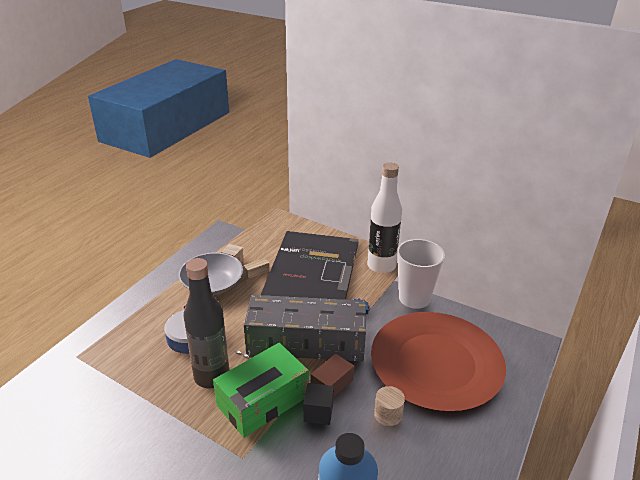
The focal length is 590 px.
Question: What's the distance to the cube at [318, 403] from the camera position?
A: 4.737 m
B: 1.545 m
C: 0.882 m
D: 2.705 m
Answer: C

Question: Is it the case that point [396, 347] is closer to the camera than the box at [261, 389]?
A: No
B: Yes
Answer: A

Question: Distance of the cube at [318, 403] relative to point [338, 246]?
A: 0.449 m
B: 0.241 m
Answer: A

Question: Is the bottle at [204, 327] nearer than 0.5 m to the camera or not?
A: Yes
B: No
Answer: B

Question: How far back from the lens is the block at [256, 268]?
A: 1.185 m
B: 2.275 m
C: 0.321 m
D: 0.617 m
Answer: A

